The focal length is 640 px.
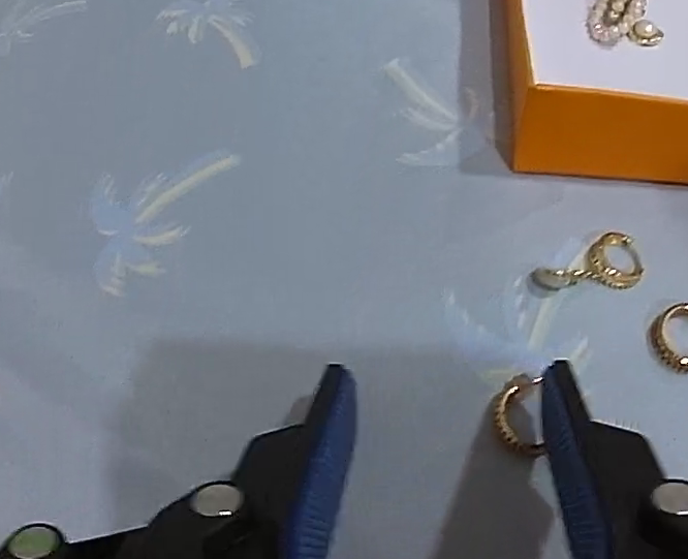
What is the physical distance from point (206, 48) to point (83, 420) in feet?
0.443

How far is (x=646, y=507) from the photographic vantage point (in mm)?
73

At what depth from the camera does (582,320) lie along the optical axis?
145 millimetres

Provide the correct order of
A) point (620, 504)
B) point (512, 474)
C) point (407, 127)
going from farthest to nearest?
point (407, 127)
point (512, 474)
point (620, 504)

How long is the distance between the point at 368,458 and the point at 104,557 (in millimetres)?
66

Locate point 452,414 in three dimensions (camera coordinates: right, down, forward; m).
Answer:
(0.023, 0.030, 0.136)

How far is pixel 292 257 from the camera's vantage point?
161mm

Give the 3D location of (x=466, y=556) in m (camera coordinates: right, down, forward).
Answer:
(0.023, 0.057, 0.119)

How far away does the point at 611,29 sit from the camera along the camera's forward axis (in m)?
0.200

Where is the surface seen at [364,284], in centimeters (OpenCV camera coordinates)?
(0.5, 0.1, 15.5)

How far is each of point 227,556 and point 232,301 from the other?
0.087 m

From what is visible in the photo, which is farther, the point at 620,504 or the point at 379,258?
the point at 379,258

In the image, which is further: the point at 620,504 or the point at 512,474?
the point at 512,474

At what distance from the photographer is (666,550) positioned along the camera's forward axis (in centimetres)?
6.7

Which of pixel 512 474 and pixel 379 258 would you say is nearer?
pixel 512 474

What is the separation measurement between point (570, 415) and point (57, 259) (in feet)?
0.451

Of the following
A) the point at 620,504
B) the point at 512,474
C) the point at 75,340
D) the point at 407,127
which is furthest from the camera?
the point at 407,127

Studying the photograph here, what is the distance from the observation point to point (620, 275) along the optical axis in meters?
0.148

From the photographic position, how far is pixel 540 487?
12.5 cm

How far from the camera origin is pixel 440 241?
0.160 metres

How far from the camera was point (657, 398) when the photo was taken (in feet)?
0.433

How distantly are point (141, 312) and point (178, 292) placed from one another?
0.011 meters

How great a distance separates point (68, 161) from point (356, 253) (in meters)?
0.099
